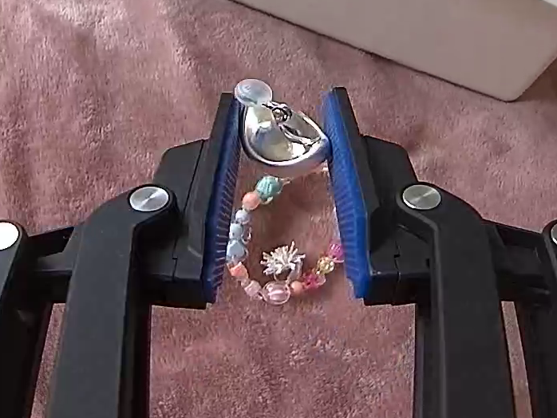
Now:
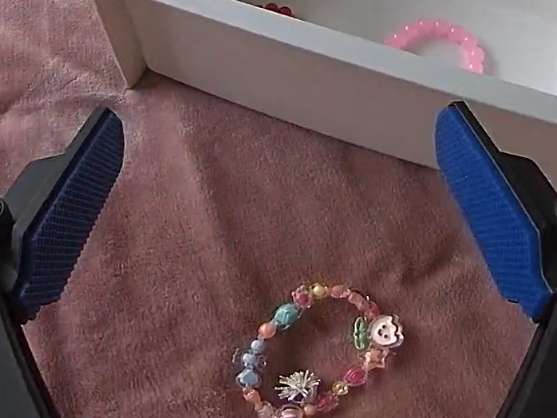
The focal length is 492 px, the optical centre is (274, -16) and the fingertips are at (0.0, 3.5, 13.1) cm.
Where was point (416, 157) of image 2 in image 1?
[385, 51]
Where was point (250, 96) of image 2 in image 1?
out of view
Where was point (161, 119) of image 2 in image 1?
out of view
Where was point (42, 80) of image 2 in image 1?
out of view
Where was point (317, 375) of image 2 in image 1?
[301, 250]
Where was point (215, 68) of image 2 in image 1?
out of view
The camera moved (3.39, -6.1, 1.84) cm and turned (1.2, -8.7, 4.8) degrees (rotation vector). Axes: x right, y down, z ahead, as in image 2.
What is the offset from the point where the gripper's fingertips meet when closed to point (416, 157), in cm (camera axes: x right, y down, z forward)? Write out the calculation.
In image 1: (385, 51)
Lens distortion: too large to triangulate
Estimated depth ≈ 26.1 cm
Right of the camera ≈ 8.2 cm
Down from the camera ≈ 9.9 cm
From the fingertips = (right, down, depth) - fingertips = (8.2, 9.9, 26.1) - (0.0, 3.5, 13.1) = (8.2, 6.4, 13.0) cm
Between the fingers? no
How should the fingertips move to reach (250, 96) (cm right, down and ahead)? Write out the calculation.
In image 1: out of view, so can't triangulate
Estimated depth ≈ 28.1 cm
Right of the camera = (x - centre x) × depth / focal length = (250 - 274) × 28.1 / 492 = -1.4 cm
Down from the camera = (y - centre y) × depth / focal length = (96 - (-16)) × 28.1 / 492 = 6.4 cm
From the fingertips = (right, down, depth) - fingertips = (-1.4, 6.4, 28.1) - (0.0, 3.5, 13.1) = (-1.4, 2.9, 15.0) cm
Between the fingers? no
